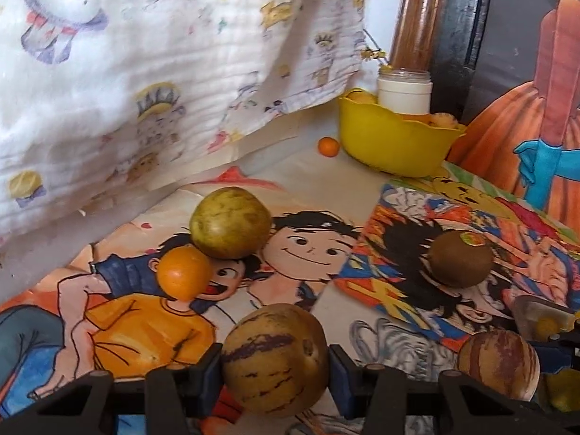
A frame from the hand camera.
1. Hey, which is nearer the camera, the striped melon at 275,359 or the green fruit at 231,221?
striped melon
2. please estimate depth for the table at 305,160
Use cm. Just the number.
48.1
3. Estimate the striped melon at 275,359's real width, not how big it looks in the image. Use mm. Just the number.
40
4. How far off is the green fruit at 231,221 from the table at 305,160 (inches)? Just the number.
11.2
